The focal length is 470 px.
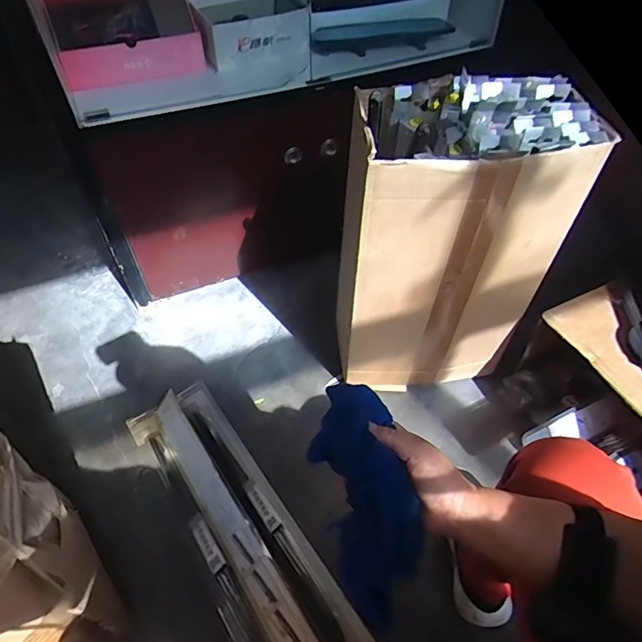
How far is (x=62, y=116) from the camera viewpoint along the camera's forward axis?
80.2 cm

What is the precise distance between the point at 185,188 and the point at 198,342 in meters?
0.41

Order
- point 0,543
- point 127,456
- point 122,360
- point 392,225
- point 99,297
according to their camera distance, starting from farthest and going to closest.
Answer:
point 99,297, point 122,360, point 127,456, point 392,225, point 0,543

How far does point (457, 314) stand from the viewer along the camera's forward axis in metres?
0.84

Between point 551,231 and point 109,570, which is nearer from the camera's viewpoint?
point 551,231

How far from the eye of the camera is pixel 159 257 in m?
1.17

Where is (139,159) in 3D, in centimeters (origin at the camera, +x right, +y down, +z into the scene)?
(-44.1, -39.4, 115.2)

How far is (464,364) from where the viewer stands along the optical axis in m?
0.94

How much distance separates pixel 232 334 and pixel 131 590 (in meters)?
0.53

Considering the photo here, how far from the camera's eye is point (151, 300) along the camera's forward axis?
3.731ft

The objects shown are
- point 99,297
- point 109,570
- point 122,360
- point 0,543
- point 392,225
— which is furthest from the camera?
point 99,297

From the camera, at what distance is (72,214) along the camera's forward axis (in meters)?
1.39

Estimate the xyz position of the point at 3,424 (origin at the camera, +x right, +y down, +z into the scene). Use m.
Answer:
(-0.640, 0.209, 0.955)

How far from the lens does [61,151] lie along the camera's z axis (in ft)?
2.74

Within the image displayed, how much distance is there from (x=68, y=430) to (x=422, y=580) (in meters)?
0.73

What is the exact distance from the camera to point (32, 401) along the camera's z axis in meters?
1.00

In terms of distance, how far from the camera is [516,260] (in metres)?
0.73

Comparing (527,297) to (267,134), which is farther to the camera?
(267,134)

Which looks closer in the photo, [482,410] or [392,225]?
[392,225]

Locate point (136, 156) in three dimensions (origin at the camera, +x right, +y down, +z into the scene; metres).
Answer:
(-0.448, -0.398, 1.147)

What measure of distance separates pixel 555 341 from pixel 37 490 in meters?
0.83

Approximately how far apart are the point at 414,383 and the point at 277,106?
67.3 cm

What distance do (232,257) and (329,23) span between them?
1.834 feet
